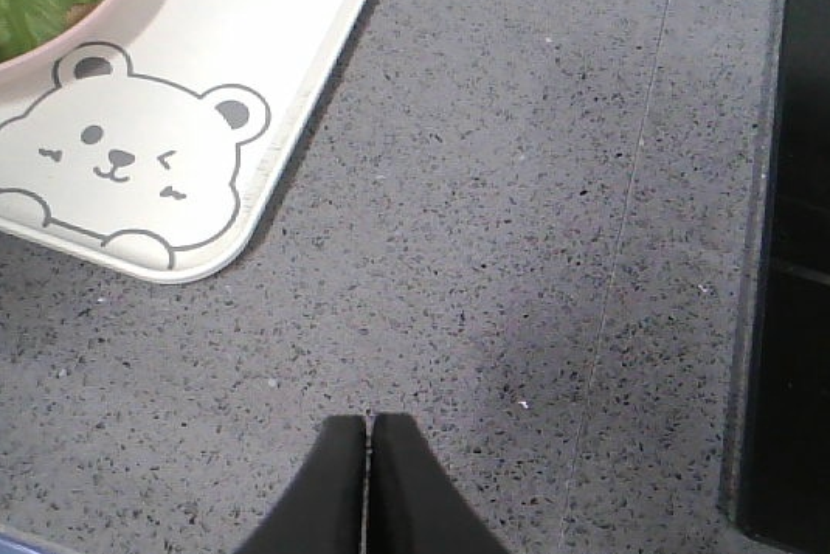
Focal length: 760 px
Which way would you flick the black gas hob near <802, 497>, left or right from the camera's view, to widen its gap to the bear drawing near <124, 157>? right
If the image were cropped to keep only x >= width / 2, would the bear drawing near <124, 157> be cut out? yes
